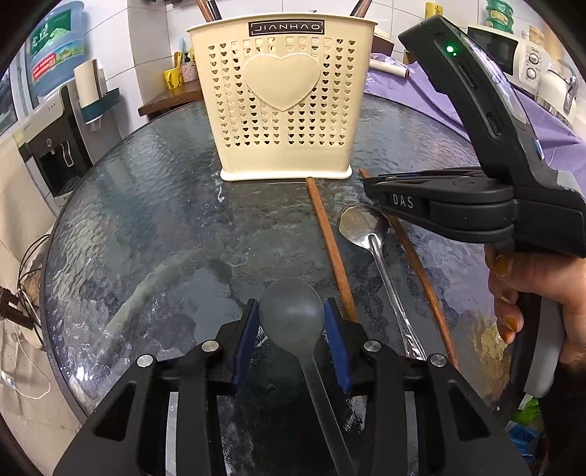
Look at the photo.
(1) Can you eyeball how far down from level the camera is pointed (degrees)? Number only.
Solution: 49
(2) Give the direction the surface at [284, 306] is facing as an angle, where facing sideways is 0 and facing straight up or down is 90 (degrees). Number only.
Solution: 79
